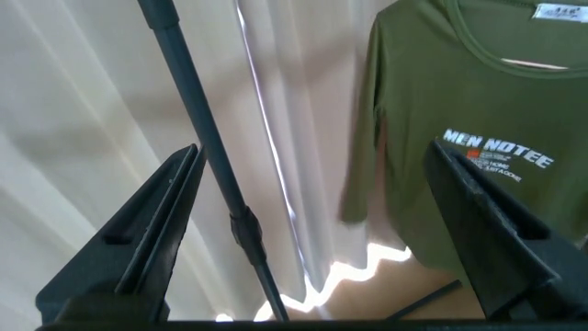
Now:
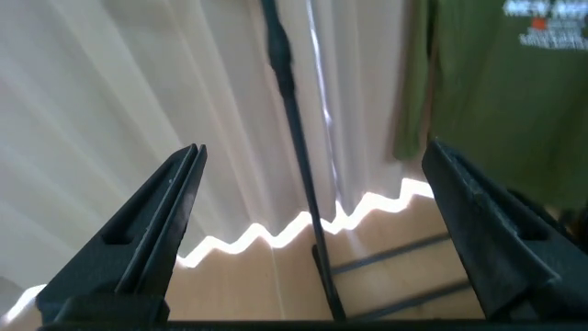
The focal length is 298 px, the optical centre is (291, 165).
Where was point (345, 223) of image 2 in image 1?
[317, 300]
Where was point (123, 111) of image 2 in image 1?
[59, 239]
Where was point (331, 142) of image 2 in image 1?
[296, 233]
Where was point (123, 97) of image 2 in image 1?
[58, 226]
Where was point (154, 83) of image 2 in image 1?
[96, 209]
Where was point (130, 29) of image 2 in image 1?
[64, 164]
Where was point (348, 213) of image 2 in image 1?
[319, 290]
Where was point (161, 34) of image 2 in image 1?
[101, 162]
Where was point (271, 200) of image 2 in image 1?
[237, 293]
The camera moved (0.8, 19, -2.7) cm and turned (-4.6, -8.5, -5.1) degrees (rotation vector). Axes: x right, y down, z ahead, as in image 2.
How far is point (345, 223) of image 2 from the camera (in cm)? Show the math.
Same point in image 1: (317, 300)
Lens distortion: small
Corrected for the turn = (317, 300) rotated by (4.6, 8.5, 5.1) degrees = (350, 278)
Shift in y = 278 - 223 = 55 px
Pixels from centre = 278 - 165 = 113 px
Depth = (focal length × move down - pixels from centre × move ahead) / shift = (298 × 19 - 113 × (-2.7)) / 55 = (5662 - (-305.1)) / 55 = 5967.1 / 55 = 108.5 cm
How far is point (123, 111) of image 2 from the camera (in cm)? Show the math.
Same point in image 1: (59, 239)
Lens distortion: small
Corrected for the turn = (59, 239) rotated by (4.6, 8.5, 5.1) degrees = (122, 192)
Shift in y = 192 - 111 = 81 px
Pixels from centre = 192 - 165 = 27 px
Depth = (focal length × move down - pixels from centre × move ahead) / shift = (298 × 19 - 27 × (-2.7)) / 81 = (5662 - (-72.9)) / 81 = 5734.9 / 81 = 70.8 cm
